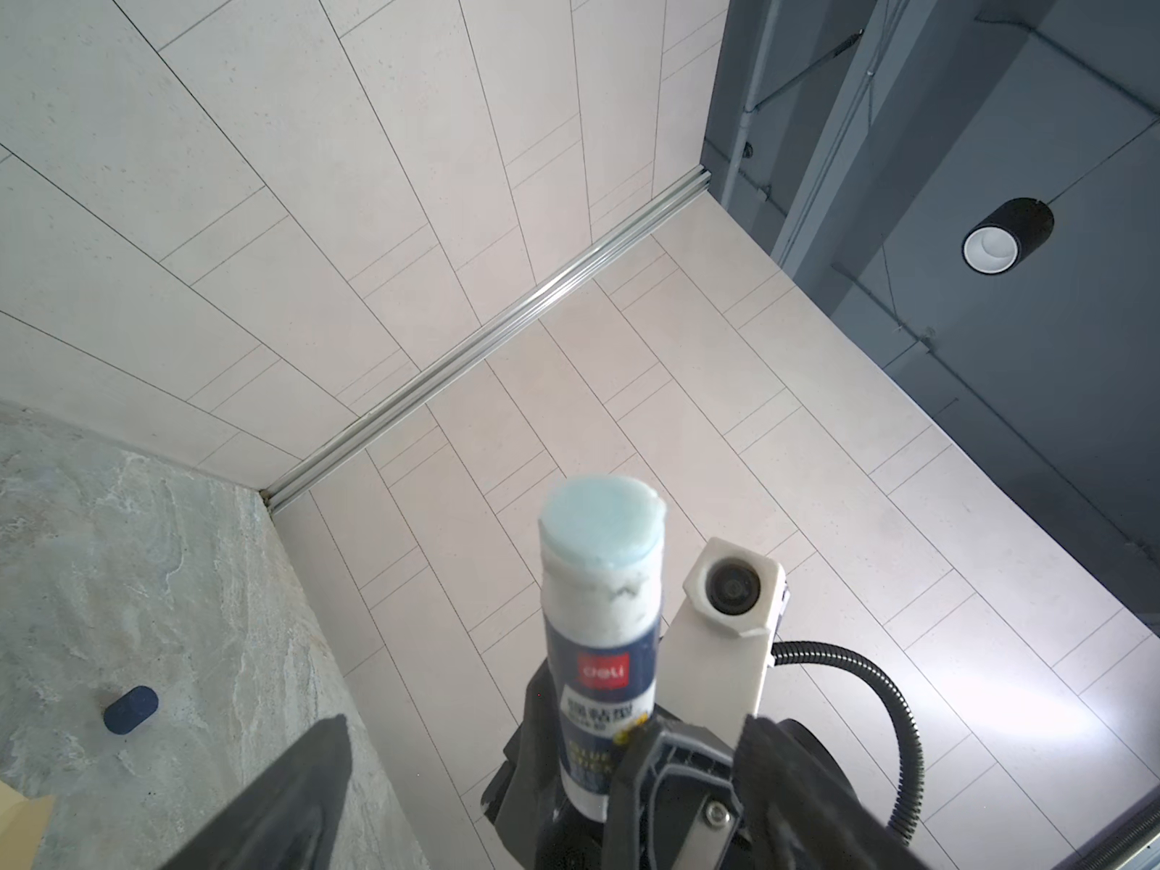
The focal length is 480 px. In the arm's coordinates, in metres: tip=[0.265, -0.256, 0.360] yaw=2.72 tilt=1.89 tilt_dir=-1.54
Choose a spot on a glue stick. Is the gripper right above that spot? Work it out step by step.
Glue stick: at (602, 515)
Where the gripper would land: (538, 745)
Offset right in the image ≈ -0.025 m, after correcting for the viewing angle (in raw pixels, the point is right of the landing spot)
Offset up in the image ≈ -0.003 m
Image right, in the arm's axes = (cos(yaw), sin(yaw)) = (cos(2.72), sin(2.72)) = (-0.912, 0.409)
Image up, in the arm's axes = (-sin(yaw), cos(yaw)) = (-0.409, -0.912)
Move = offset right · image right + offset up · image up = -0.025 · (-0.912, 0.409) + (-0.003) · (-0.409, -0.912) = (0.024, -0.007) m
Goal = tip + move = (0.265, -0.256) + (0.024, -0.007) = (0.289, -0.263) m
Distance to move = √(0.024² + (-0.007)²) = 0.025 m
Lined up (within 0.02 m)? 0.025 ≥ 0.02, so no
